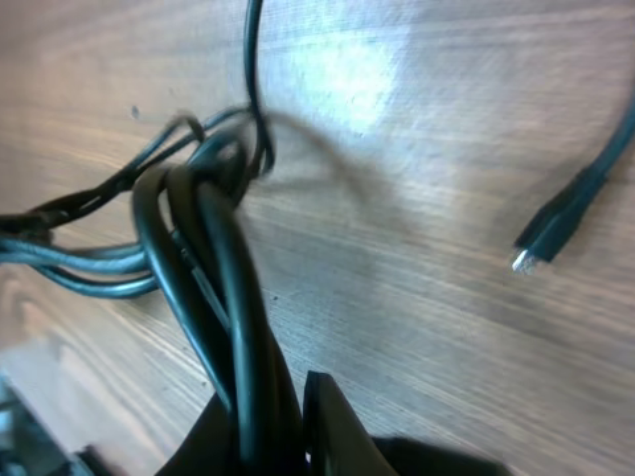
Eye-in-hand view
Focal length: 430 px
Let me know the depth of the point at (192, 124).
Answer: 11.7 in
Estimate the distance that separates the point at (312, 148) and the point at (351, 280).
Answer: 3.0 in
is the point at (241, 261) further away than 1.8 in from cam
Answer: yes
